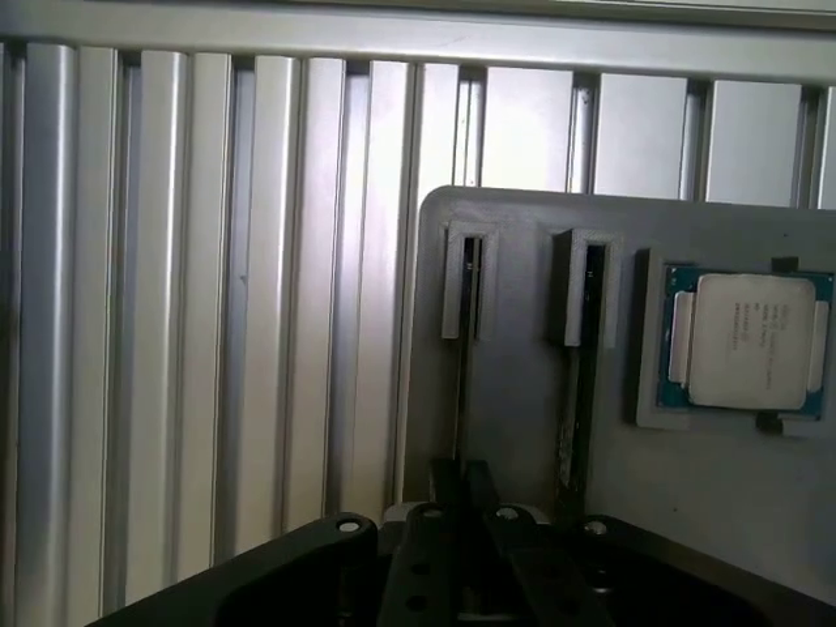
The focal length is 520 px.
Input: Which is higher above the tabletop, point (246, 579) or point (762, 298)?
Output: point (246, 579)
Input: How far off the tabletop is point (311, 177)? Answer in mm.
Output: 0 mm
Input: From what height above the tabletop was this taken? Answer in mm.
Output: 181 mm
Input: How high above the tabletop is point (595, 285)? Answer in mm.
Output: 30 mm
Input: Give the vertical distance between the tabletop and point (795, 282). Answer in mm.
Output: 23 mm
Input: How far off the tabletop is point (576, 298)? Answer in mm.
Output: 31 mm
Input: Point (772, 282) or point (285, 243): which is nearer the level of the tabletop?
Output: point (285, 243)
